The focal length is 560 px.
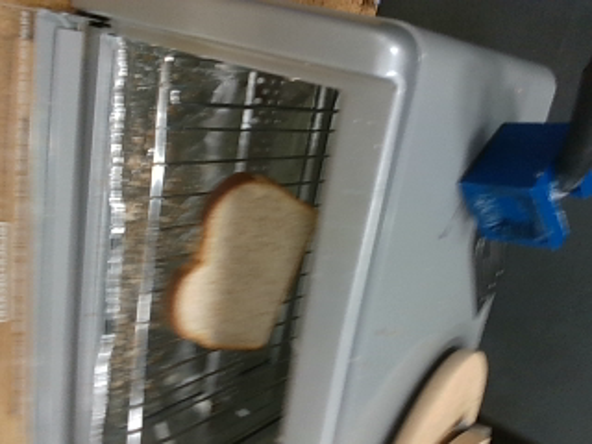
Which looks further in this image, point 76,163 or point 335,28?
point 76,163

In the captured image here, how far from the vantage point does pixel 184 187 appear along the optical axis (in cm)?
38.0

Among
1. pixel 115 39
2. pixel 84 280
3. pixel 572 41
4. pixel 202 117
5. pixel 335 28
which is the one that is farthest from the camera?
pixel 572 41

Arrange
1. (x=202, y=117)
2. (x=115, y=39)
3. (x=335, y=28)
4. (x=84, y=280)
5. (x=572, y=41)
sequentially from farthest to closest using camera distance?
(x=572, y=41) → (x=202, y=117) → (x=84, y=280) → (x=115, y=39) → (x=335, y=28)

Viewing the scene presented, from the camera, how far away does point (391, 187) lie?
238mm

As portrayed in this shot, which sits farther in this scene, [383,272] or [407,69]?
[383,272]

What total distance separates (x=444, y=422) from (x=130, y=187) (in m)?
0.235

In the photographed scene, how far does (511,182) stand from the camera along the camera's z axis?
0.874ft

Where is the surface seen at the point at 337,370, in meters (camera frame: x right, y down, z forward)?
(0.015, 0.070, 0.262)

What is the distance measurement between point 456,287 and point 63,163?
0.233 metres

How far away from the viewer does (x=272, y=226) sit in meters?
0.343

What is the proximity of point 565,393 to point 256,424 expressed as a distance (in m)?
0.283

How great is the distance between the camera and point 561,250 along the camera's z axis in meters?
0.510

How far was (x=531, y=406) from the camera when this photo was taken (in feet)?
1.766

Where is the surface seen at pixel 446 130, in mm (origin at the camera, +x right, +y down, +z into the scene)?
(64, -40, 257)

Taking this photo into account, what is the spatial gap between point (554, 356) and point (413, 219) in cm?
34.0

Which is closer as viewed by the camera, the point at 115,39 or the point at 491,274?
the point at 115,39

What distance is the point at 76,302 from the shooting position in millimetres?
342

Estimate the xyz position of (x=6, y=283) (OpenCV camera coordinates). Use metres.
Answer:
(-0.168, 0.036, 0.321)

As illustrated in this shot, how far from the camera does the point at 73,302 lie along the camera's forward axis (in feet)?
1.119

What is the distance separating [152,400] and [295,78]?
0.297 m

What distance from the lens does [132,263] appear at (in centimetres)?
34.7

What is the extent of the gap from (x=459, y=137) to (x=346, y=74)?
0.249ft
